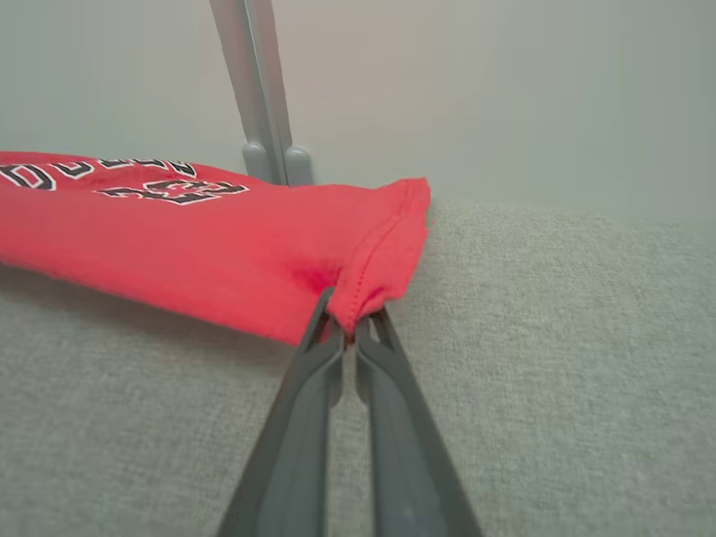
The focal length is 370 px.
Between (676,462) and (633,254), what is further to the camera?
(633,254)

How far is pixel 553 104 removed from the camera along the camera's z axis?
451mm

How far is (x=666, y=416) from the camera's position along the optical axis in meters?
0.166

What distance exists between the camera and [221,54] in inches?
17.96

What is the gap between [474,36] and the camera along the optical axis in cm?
40.8

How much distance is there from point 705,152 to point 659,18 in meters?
0.195

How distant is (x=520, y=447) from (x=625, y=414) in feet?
0.174

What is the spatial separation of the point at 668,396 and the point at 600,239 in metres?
0.114

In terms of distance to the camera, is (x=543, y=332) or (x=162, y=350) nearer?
(x=162, y=350)

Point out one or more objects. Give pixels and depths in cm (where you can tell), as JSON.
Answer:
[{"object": "post", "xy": [258, 89], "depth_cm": 48.0}, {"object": "red cloth", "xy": [157, 231]}]

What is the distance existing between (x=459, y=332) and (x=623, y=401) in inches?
3.00

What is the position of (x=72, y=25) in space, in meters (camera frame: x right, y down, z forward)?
(-0.371, -0.317, 0.442)

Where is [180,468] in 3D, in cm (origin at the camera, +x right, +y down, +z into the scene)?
(-7.0, 7.9, 14.0)

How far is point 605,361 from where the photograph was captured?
18.4 cm

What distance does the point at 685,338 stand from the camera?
0.647 ft

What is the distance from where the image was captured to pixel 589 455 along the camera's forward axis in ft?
0.501

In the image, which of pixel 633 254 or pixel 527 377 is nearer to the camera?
pixel 527 377

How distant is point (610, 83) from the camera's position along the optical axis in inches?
16.81
